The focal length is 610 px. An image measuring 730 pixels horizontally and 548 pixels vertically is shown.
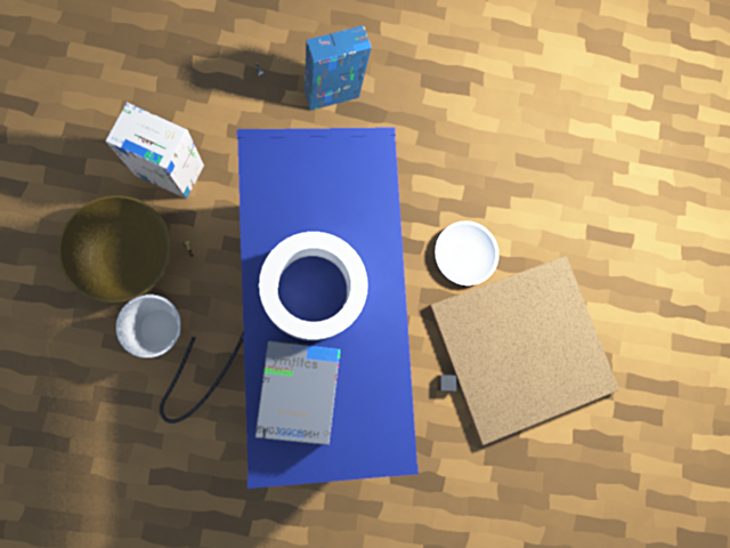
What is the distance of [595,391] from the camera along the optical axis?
3.254 ft

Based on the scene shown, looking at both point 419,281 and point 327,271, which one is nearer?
point 327,271

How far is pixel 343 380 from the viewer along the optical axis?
2.123ft

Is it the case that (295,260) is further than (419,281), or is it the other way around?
(419,281)

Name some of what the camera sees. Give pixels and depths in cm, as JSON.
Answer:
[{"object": "bowl", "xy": [467, 252], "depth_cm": 102.1}, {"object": "cup", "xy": [148, 325], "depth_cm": 94.5}, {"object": "box", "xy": [298, 393], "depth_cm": 61.3}]

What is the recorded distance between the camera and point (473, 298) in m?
0.990

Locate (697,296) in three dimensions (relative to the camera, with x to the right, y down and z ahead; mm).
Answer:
(583, 39, 1062)

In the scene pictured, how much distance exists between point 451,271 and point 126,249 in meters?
0.525

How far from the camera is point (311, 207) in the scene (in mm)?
670

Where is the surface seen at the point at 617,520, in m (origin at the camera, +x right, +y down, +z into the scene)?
(0.413, 0.402, 0.991)

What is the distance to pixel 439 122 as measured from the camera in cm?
105.2

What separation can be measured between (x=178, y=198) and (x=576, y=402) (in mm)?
727

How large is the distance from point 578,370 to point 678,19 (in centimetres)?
69.1

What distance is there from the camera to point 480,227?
1.010 m

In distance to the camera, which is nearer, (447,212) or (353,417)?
(353,417)

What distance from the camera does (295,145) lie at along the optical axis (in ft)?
2.223

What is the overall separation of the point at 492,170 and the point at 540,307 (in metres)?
0.250

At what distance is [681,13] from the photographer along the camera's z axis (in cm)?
113.9
